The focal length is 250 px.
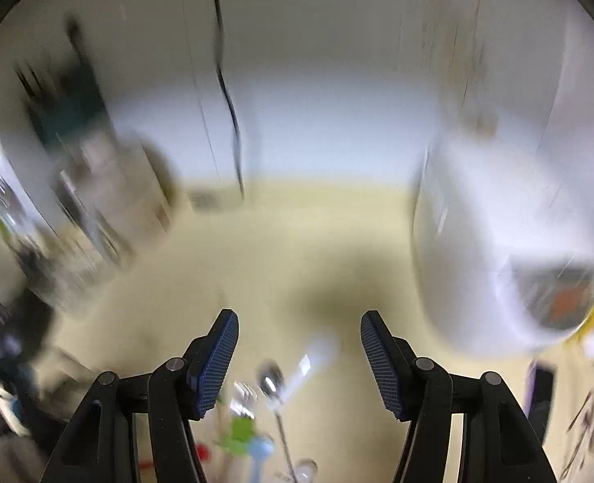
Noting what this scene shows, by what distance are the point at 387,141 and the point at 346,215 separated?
0.153 m

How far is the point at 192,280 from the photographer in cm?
37.4

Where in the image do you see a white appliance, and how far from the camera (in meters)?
[500,259], 0.160 meters

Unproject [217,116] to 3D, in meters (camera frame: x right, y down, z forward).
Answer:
(-0.134, -0.212, 0.375)

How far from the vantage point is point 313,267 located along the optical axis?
0.378 meters

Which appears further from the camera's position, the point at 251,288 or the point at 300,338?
the point at 251,288

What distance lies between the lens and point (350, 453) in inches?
7.98

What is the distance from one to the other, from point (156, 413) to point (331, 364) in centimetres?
26.8

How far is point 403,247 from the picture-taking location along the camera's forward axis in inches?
15.42

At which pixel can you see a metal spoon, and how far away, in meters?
(272,383), 0.268 meters

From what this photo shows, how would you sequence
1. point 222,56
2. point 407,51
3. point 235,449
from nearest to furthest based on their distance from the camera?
point 235,449, point 407,51, point 222,56

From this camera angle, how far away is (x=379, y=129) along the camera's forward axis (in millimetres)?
363

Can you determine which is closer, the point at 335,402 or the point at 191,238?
the point at 335,402

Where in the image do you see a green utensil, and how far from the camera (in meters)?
(240, 432), 0.226 meters

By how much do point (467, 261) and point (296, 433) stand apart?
26.4 centimetres

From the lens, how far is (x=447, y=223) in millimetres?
253

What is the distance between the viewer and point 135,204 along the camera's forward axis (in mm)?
374

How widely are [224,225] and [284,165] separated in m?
0.155

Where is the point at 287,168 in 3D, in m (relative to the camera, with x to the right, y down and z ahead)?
(-0.018, -0.133, 0.448)

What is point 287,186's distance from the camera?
473 millimetres
